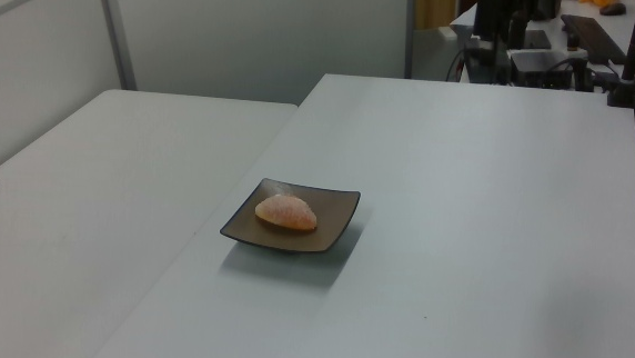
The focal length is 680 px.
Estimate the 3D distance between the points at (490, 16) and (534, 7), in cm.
13.8
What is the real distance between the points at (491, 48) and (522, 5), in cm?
9.6
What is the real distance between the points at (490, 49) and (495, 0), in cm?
6.9
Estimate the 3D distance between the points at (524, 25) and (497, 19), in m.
0.090
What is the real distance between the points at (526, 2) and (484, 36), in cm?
10.0
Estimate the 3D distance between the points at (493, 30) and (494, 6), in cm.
3.3
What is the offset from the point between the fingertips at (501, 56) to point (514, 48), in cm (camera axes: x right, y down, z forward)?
2.8, -1.9, 2.6
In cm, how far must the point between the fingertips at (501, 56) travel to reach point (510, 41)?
4.5
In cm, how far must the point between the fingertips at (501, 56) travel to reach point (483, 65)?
5.0
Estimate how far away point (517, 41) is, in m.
0.995
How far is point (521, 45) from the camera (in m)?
0.994
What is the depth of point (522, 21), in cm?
97.9
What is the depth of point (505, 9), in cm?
91.3
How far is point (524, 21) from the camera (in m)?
0.978
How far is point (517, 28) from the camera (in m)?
0.986
